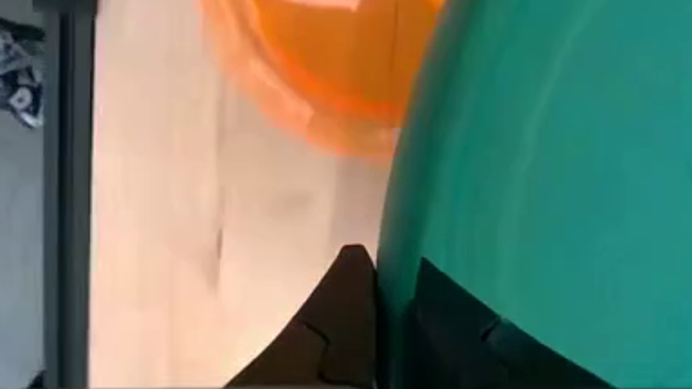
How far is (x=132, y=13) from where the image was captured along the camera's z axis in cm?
22.7

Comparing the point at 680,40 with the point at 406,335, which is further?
the point at 680,40

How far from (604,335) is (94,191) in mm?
200

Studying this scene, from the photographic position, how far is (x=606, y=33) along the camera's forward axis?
0.364 feet

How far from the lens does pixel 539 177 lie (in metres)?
0.12

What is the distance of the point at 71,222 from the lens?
0.25 meters

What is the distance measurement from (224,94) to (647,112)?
16.3cm

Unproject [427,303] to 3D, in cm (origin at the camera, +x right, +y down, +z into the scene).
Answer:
(1.1, 1.5, 8.2)

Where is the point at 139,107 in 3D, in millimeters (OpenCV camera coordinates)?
(-85, -36, 236)

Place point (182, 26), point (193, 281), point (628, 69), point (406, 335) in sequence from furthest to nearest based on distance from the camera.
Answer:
1. point (193, 281)
2. point (182, 26)
3. point (628, 69)
4. point (406, 335)

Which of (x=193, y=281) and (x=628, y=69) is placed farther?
(x=193, y=281)

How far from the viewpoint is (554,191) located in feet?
0.39

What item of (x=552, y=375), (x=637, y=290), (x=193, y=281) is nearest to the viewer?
(x=552, y=375)

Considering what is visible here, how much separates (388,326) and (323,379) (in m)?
0.03

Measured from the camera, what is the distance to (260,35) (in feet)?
0.76

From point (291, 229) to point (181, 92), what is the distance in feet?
0.24

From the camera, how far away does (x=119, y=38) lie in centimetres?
22.9

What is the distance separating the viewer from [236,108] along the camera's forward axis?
23.9cm

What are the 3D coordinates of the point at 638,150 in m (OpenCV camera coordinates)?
(0.062, -0.009, 0.124)

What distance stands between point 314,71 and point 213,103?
0.04 m

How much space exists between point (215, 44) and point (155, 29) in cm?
2.4

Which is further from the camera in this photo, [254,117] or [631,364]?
[254,117]

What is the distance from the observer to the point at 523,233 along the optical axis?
0.395 feet
